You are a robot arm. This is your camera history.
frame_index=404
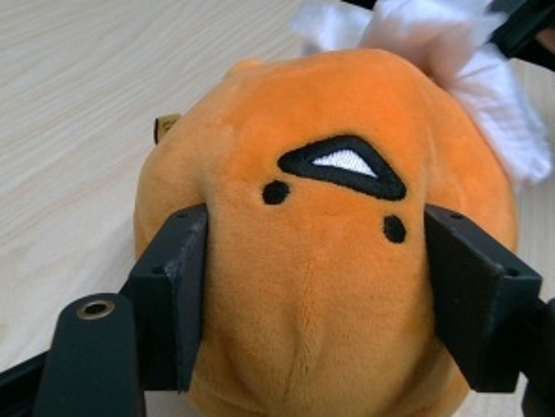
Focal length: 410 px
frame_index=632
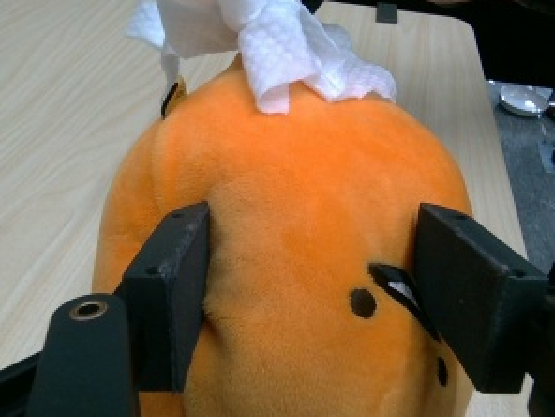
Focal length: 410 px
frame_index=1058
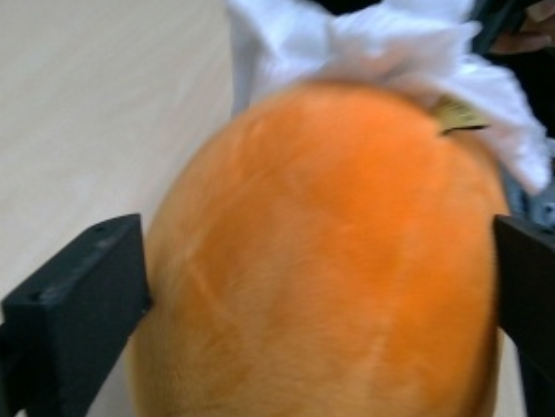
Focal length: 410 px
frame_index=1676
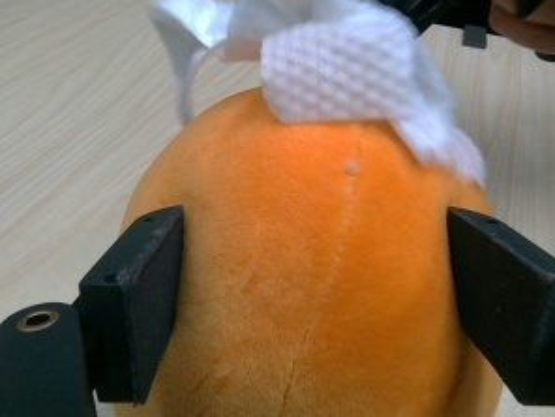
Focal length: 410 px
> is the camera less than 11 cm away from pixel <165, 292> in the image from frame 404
yep
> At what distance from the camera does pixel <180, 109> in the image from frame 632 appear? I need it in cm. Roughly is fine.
11 cm
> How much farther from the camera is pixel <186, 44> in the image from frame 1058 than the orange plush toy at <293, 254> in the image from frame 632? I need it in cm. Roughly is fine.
25 cm
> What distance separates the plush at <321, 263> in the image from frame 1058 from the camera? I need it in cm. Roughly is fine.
8 cm
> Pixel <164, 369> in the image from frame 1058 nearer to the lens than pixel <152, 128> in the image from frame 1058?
yep
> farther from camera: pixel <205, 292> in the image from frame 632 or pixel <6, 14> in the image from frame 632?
pixel <6, 14> in the image from frame 632
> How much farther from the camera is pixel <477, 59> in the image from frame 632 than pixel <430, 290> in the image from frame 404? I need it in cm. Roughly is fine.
27 cm
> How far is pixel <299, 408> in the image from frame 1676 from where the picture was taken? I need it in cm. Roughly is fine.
7 cm
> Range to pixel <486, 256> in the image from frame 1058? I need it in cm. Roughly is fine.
9 cm
